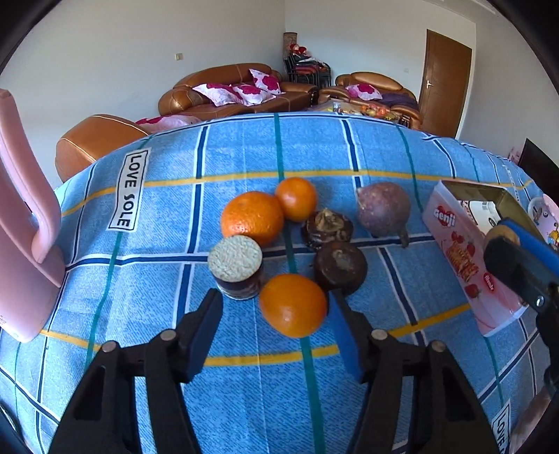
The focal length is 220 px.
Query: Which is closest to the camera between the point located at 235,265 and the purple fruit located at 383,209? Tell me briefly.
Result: Looks like the point located at 235,265.
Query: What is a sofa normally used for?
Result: It is used for sitting or lounging on.
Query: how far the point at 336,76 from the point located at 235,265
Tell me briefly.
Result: Roughly 4267 mm in a straight line.
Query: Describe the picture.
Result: A black gripper reaches toward a group of round, fruit-like objects on a blue checked tablecloth, with a pink handled container, a decorated box and brown sofas around.
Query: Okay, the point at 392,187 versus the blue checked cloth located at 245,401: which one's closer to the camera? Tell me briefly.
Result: the blue checked cloth located at 245,401
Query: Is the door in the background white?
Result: No, the door is brown.
